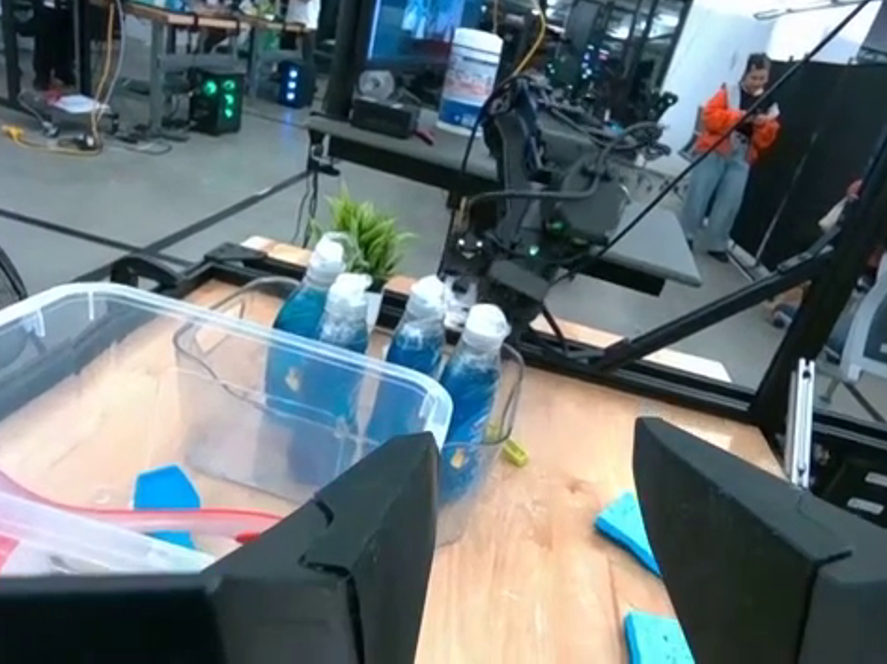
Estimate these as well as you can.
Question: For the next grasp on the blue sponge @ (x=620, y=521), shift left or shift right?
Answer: right

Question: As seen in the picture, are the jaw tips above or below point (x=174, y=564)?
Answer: above

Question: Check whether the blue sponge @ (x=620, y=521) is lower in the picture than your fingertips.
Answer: yes

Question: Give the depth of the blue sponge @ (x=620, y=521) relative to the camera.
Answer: about 516 mm

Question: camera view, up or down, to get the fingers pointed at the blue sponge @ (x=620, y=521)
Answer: down

